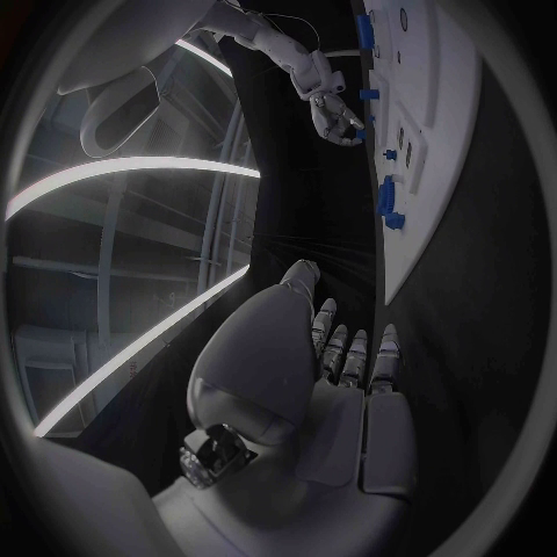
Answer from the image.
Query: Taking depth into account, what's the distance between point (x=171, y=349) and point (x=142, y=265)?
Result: Somewhere around 59.8 inches.
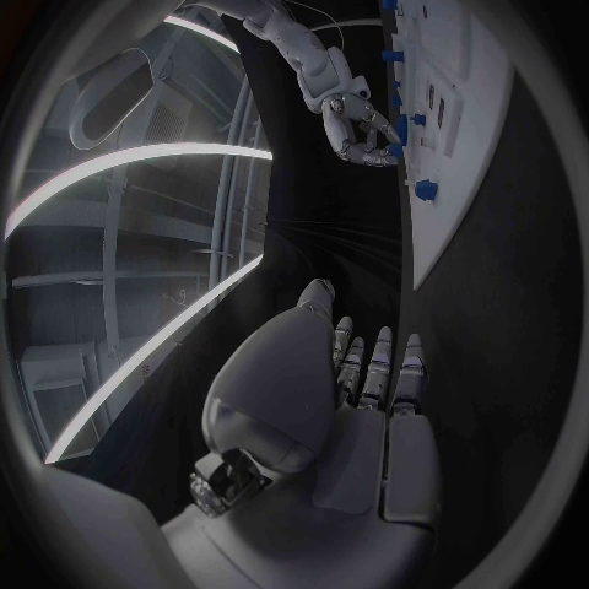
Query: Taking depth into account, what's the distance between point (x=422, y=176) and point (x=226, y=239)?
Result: Somewhere around 101.2 inches.
